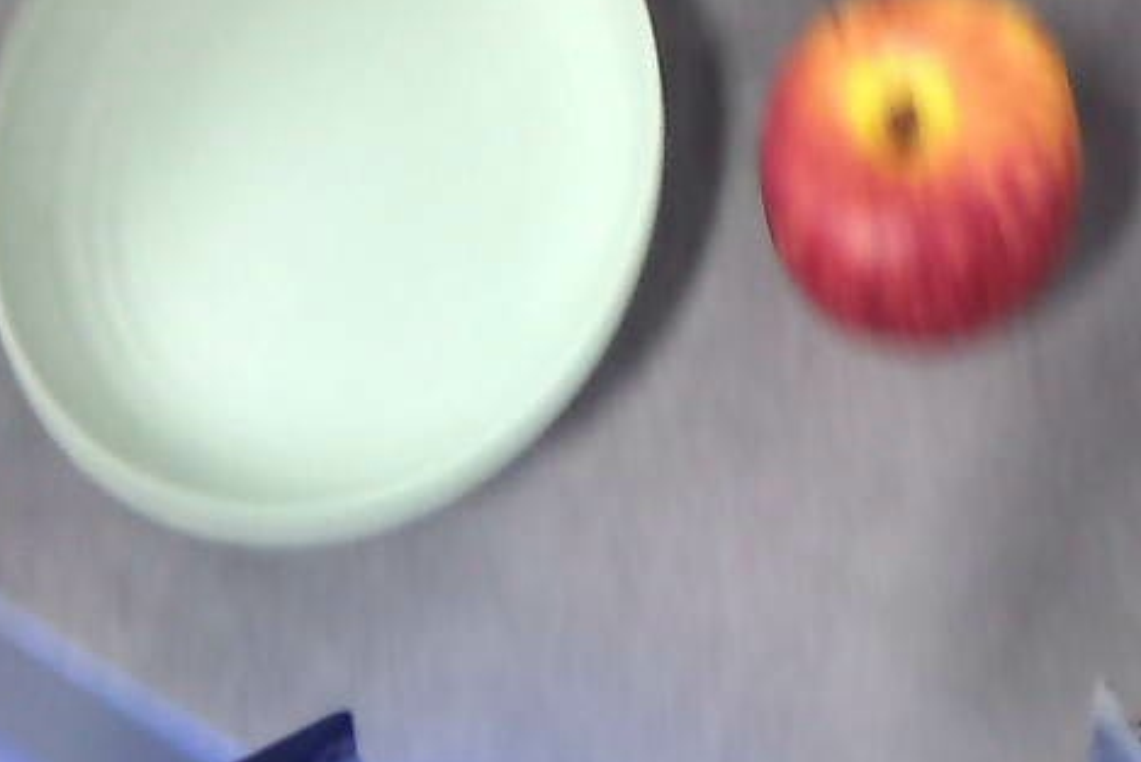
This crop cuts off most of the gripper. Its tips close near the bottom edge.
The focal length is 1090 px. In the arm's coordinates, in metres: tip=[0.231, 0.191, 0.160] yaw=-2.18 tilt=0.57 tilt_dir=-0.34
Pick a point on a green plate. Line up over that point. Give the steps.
Green plate: at (317, 205)
Spot straight below the gripper: (830, 735)
Gap right in the image ≈ -0.147 m
Gap up in the image ≈ 0.150 m
Image right, in the arm's axes = (cos(yaw), sin(yaw)) = (cos(-2.18), sin(-2.18)) = (-0.572, -0.820)
Image up, in the arm's axes = (-sin(yaw), cos(yaw)) = (0.820, -0.572)
Move = gap right × image right + gap up × image up = -0.147 × (-0.572, -0.820) + 0.150 × (0.820, -0.572) = (0.207, 0.035) m
Goal = tip + move = (0.231, 0.191) + (0.207, 0.035) = (0.438, 0.226) m
Length of the move = √(0.207² + 0.035²) = 0.210 m
Lined up before moving (within 0.02 m)? 0.210 ≥ 0.02, so no
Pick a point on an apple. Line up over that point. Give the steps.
Apple: at (923, 147)
Spot straight below the gripper: (830, 735)
Gap right in the image ≈ 0.025 m
Gap up in the image ≈ 0.123 m
Image right, in the arm's axes = (cos(yaw), sin(yaw)) = (cos(-2.18), sin(-2.18)) = (-0.572, -0.820)
Image up, in the arm's axes = (-sin(yaw), cos(yaw)) = (0.820, -0.572)
Move = gap right × image right + gap up × image up = 0.025 × (-0.572, -0.820) + 0.123 × (0.820, -0.572) = (0.087, -0.091) m
Goal = tip + move = (0.231, 0.191) + (0.087, -0.091) = (0.318, 0.100) m
Length of the move = √(0.087² + (-0.091)²) = 0.126 m
Lined up before moving (within 0.02 m)? 0.126 ≥ 0.02, so no
